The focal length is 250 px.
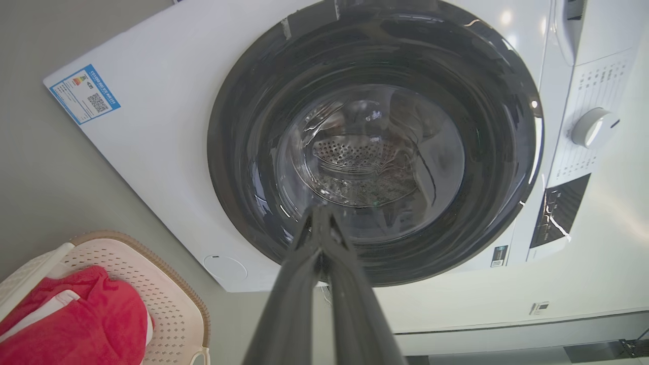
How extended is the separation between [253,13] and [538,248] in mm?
735

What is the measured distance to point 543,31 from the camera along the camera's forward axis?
0.300 m

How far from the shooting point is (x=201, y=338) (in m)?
0.468

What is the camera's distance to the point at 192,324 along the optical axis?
1.573ft

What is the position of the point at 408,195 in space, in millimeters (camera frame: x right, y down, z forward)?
(170, 6, 488)

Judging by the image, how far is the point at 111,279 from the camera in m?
0.419

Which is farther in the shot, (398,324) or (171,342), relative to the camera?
(398,324)

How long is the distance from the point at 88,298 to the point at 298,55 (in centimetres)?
46.4

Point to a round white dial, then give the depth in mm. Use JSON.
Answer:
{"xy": [590, 126], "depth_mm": 351}

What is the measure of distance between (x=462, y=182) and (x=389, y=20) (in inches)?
10.58

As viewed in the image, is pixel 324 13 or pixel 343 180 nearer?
pixel 324 13

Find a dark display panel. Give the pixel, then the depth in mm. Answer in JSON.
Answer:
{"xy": [557, 213], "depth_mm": 491}

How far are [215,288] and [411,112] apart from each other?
2.274ft

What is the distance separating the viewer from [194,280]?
2.161 ft

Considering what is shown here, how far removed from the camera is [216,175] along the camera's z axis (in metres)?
0.425

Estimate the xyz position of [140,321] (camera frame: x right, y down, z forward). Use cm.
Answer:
(-31.5, 22.3, 42.2)

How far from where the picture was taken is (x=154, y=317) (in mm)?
475

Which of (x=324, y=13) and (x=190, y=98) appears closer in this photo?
(x=324, y=13)

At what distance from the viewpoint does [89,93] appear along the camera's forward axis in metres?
0.400
